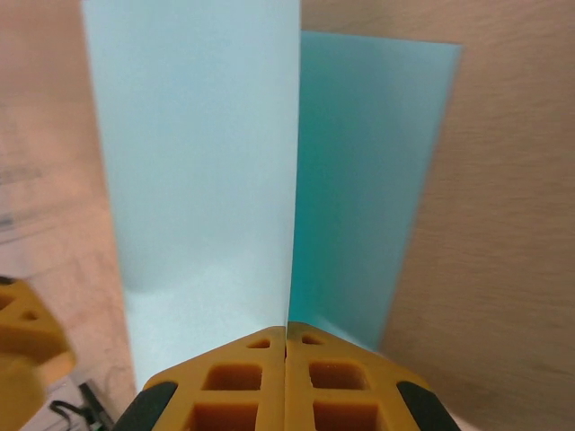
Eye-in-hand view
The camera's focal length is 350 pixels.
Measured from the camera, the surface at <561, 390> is 0.063m away.
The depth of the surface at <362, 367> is 0.069m.
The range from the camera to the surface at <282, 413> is 0.056m.
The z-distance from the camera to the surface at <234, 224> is 0.110m.
